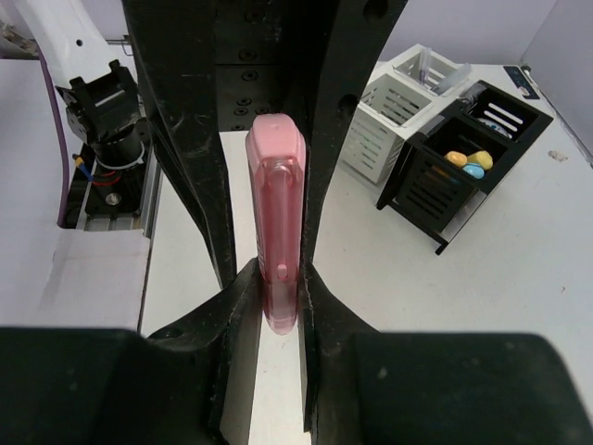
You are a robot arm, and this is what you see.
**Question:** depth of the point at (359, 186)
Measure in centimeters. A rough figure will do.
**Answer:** 54

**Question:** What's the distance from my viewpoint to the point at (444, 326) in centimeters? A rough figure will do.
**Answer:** 43

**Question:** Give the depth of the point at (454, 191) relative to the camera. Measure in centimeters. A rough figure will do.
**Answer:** 42

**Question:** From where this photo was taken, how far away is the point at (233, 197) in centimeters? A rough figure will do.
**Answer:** 51

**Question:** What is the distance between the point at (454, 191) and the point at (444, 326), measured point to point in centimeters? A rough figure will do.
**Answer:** 16

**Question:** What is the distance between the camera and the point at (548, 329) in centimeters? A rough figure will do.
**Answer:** 44

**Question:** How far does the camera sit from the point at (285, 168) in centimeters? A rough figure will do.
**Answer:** 8

